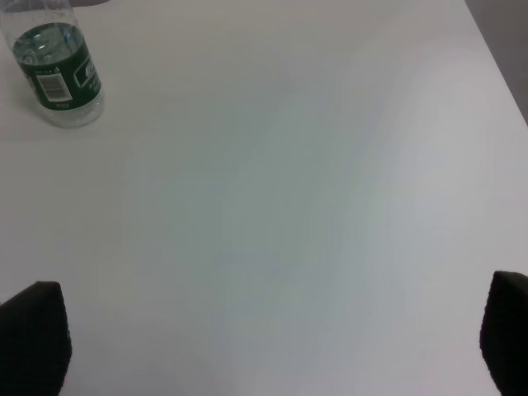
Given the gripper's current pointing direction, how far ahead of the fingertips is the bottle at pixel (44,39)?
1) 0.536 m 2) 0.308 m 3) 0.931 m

2

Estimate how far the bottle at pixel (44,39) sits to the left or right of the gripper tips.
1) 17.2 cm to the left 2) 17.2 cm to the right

1

